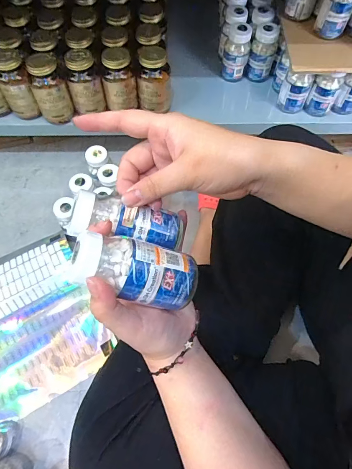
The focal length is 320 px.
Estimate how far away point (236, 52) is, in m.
0.60
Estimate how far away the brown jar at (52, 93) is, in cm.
55.3
